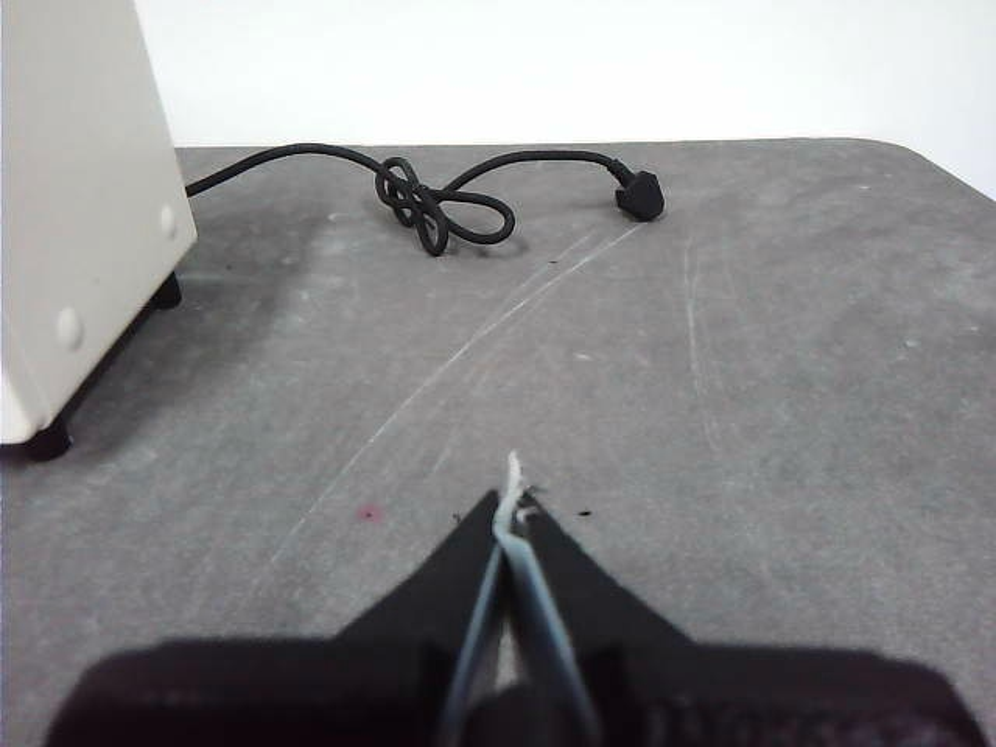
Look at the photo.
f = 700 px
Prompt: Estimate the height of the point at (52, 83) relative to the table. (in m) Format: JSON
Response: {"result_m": 0.15}

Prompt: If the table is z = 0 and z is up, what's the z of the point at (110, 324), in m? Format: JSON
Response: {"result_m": 0.04}

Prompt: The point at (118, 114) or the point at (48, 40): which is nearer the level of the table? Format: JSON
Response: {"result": "point at (118, 114)"}

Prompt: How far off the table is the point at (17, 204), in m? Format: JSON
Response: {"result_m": 0.11}

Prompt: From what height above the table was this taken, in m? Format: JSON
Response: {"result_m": 0.21}

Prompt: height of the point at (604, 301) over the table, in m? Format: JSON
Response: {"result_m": 0.00}

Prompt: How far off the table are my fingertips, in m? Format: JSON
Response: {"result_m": 0.11}

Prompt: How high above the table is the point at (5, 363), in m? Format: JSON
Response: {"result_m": 0.06}

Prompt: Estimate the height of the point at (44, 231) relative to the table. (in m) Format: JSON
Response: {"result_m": 0.10}

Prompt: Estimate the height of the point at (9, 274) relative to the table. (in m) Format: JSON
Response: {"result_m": 0.09}

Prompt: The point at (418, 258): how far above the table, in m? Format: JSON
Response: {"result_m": 0.00}

